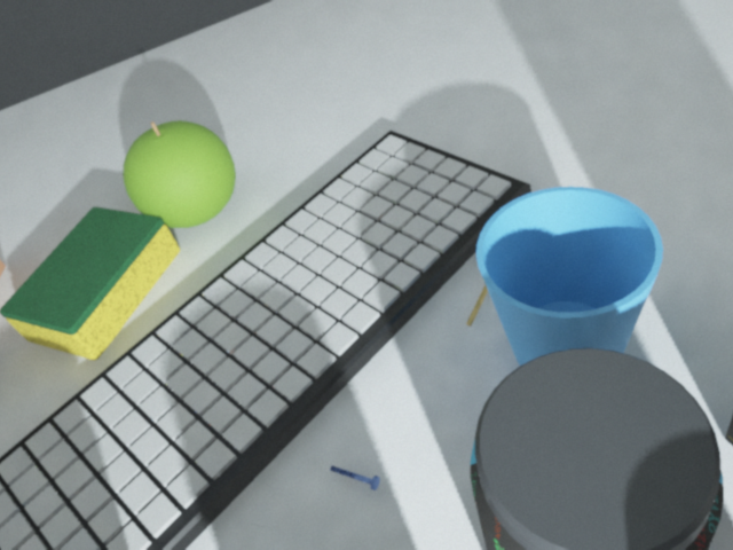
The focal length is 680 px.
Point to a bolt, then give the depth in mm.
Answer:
[371, 481], 343 mm

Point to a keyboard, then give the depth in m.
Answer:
(234, 366), 0.400 m

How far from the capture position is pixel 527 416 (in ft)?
0.793

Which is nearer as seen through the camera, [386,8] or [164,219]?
[164,219]

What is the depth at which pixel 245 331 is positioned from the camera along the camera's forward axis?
416mm

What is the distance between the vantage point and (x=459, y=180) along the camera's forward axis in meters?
0.465

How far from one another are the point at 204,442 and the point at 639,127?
36.7 centimetres

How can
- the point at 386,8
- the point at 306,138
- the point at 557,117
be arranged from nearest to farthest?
1. the point at 557,117
2. the point at 306,138
3. the point at 386,8

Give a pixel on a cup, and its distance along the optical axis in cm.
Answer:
(568,269), 37.9 cm

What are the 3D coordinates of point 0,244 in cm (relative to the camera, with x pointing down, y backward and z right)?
(-2.5, -56.2, -29.9)

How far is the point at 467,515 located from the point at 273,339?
15.3 cm

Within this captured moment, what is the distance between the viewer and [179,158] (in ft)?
1.539

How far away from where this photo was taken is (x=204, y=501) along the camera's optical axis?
349 millimetres

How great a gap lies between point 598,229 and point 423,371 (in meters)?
0.125

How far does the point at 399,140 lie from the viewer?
51.0 cm

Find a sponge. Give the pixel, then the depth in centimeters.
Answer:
(92, 282), 45.1 centimeters

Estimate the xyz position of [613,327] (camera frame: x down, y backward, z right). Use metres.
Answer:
(0.024, -0.308, 0.113)

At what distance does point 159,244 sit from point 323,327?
0.153m

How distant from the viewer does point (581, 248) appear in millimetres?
367

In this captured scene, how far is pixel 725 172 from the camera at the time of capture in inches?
17.28

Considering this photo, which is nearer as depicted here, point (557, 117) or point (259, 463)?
point (259, 463)
